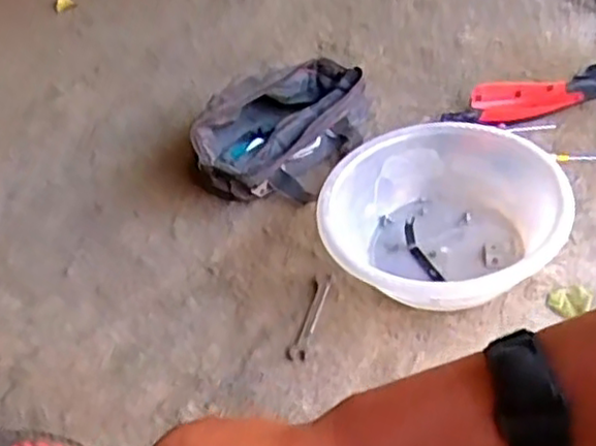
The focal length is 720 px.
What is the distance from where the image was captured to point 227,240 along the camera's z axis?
1133 mm

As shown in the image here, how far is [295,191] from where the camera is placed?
1.194 meters

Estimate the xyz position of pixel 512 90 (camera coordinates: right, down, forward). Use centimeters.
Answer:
(37.5, -23.1, 123.1)

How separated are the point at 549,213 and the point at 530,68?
1.366 feet

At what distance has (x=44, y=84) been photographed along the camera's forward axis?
154.7 centimetres

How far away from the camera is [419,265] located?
102.7cm

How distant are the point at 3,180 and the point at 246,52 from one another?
1.786 ft

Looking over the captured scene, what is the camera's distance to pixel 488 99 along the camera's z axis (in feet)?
4.035

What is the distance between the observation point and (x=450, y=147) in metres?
1.099

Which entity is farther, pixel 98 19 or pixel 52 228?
pixel 98 19

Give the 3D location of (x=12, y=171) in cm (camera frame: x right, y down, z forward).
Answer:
(-53.5, -9.6, 136.6)

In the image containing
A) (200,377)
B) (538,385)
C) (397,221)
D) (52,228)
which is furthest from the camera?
(52,228)

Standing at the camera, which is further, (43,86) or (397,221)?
(43,86)

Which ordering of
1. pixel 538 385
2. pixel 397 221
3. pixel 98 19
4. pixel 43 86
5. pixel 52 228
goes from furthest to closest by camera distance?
pixel 98 19
pixel 43 86
pixel 52 228
pixel 397 221
pixel 538 385

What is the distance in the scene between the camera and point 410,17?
1.572 m

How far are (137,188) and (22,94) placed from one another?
43.4 centimetres

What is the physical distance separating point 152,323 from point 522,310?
518 millimetres

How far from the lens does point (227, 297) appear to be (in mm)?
1057

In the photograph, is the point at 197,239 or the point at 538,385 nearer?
the point at 538,385

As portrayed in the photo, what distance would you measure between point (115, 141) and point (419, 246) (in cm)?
65.5

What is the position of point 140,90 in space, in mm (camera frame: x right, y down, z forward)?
(-329, -279, 1512)

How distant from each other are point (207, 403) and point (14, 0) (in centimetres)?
136.3

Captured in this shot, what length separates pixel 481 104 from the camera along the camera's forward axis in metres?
1.235
